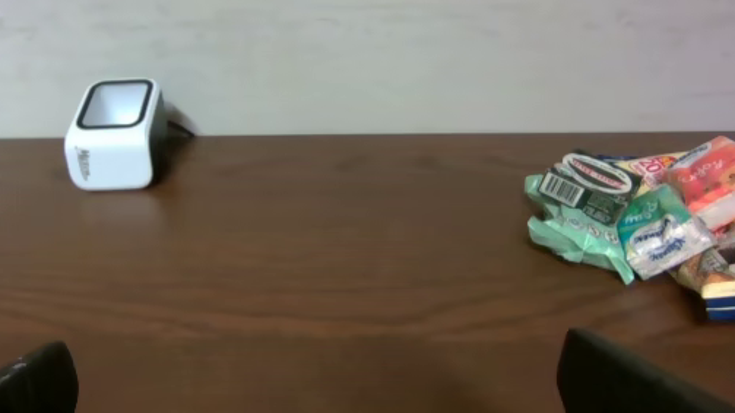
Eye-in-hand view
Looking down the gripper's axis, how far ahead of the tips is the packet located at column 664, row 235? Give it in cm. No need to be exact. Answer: The packet located at column 664, row 235: 24 centimetres.
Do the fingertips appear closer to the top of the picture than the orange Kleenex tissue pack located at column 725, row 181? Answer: No.
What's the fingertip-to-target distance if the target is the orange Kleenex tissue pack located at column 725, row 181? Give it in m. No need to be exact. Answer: 0.41 metres in a straight line.
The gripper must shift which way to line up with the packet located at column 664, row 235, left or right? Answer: I'd say right.
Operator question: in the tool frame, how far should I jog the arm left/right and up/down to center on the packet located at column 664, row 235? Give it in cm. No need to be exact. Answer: Shift 27 centimetres right and 9 centimetres down.
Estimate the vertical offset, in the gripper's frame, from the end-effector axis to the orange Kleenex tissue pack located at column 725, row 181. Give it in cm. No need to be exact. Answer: It's 6 centimetres down in the gripper's frame.
